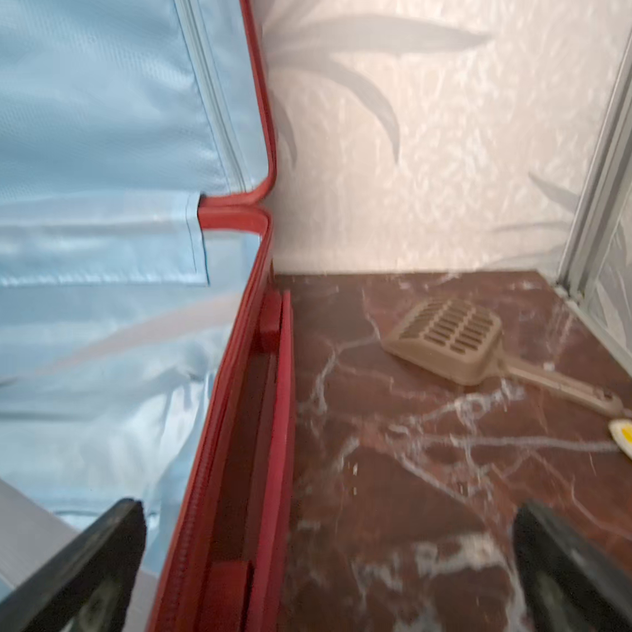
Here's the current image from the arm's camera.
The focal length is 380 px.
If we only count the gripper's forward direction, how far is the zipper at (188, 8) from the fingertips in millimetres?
271 millimeters
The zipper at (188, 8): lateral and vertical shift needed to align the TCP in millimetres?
Left by 104 millimeters, up by 143 millimeters
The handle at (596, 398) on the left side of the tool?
No
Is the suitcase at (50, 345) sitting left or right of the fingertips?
Left
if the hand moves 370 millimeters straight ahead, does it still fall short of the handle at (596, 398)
No
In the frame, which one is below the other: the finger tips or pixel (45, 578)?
Pixel (45, 578)
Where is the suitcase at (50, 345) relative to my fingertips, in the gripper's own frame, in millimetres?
Left by 267 millimeters, down by 109 millimeters, forward by 240 millimeters
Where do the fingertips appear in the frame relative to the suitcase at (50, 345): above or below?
Below
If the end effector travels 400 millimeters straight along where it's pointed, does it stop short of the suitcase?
No
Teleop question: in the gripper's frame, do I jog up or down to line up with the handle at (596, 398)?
Down
